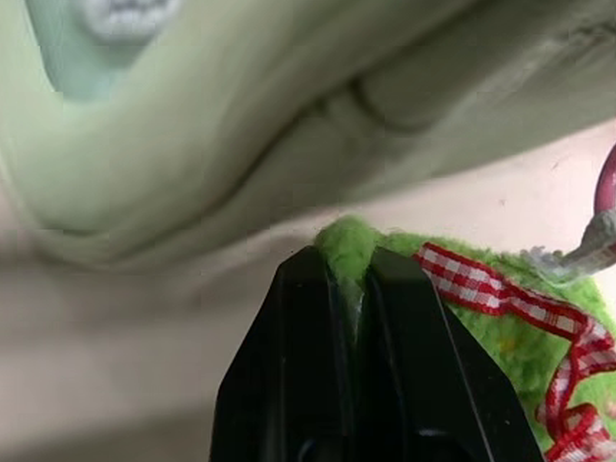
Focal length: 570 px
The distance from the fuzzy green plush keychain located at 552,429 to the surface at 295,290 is 5 centimetres.
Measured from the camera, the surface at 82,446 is 10 centimetres away.
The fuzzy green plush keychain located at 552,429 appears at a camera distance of 9 centimetres.
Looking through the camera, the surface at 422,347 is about 7 centimetres away.
